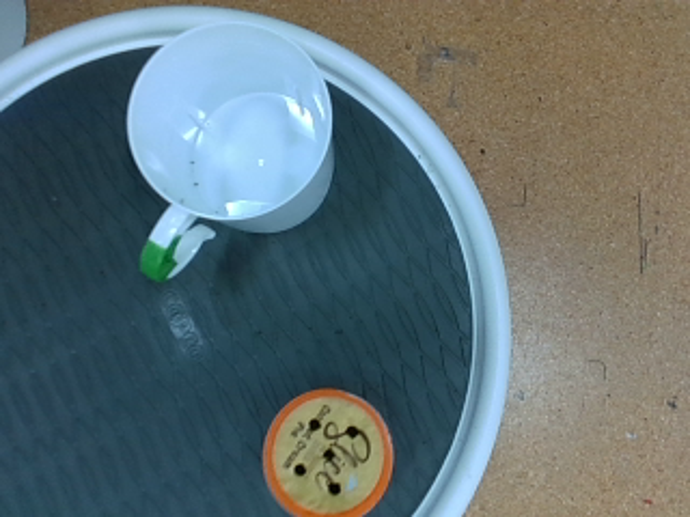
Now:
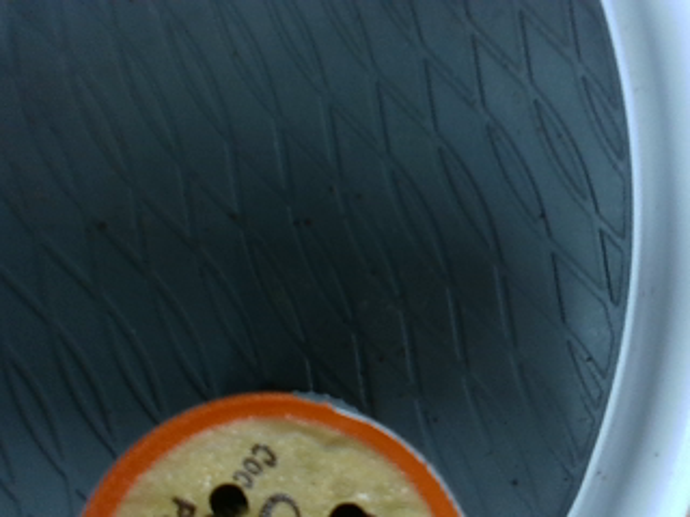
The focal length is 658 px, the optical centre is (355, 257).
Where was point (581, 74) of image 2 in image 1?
[451, 274]
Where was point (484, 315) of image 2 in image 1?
[412, 372]
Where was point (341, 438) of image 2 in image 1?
[350, 404]
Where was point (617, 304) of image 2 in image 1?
[467, 368]
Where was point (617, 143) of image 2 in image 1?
[466, 302]
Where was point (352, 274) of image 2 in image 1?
[358, 354]
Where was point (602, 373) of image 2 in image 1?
[461, 397]
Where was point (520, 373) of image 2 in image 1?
[427, 396]
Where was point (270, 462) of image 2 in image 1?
[328, 411]
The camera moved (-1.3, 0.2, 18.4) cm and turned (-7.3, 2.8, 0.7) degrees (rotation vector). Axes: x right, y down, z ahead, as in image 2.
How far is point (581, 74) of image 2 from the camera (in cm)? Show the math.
Match in image 1: (451, 274)
Lens distortion: small
Without the rotation = (451, 274) rotated by (7.3, -2.8, -0.7) degrees = (418, 189)
Parallax in x = 418 - 581 = -163 px
Pixels from centre = 418 - 355 = 63 px
Depth = (focal length · move right - pixels from centre · move ahead) / parallax = (658 · (-1.3) - 63 · 18.4) / (-163) = (-855.4 - 1159.2) / (-163) = -2014.6 / (-163) = 12.4 cm
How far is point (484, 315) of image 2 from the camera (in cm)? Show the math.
Match in image 1: (412, 372)
Lens distortion: small
Without the rotation = (412, 372) rotated by (7.3, -2.8, -0.7) degrees = (380, 286)
Parallax in x = 380 - 484 = -104 px
Pixels from centre = 380 - 355 = 25 px
Depth = (focal length · move right - pixels from centre · move ahead) / parallax = (658 · (-1.3) - 25 · 18.4) / (-104) = (-855.4 - 460) / (-104) = -1315.4 / (-104) = 12.6 cm
